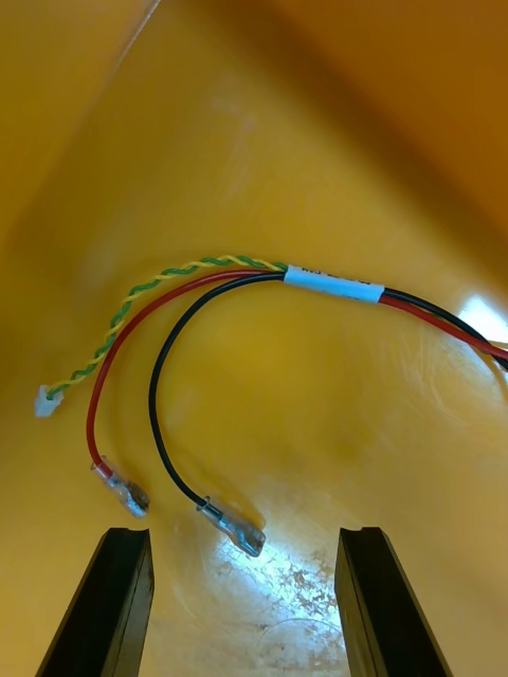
The distance from the camera to point (275, 582) is 13 centimetres.
The camera is separated from point (184, 40) by 9 centimetres.
A straight line from point (405, 480) to point (322, 170) would be 9 centimetres long.
